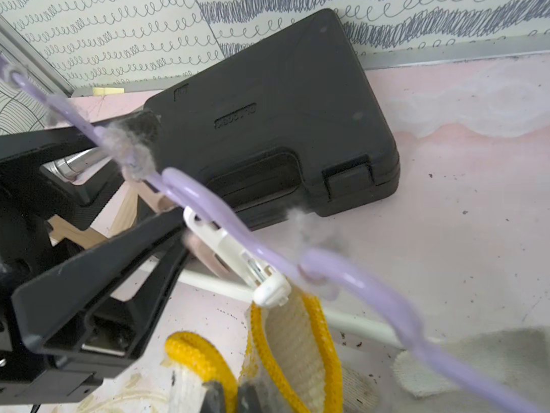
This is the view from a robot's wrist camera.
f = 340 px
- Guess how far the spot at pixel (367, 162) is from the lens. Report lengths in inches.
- 10.4 in
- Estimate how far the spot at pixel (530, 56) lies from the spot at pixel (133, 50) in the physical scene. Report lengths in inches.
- 18.9 in
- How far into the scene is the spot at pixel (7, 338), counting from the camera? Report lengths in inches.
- 4.2 in
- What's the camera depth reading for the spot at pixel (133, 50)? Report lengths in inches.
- 19.7 in
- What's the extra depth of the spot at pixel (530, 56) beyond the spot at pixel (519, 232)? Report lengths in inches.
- 2.5 in
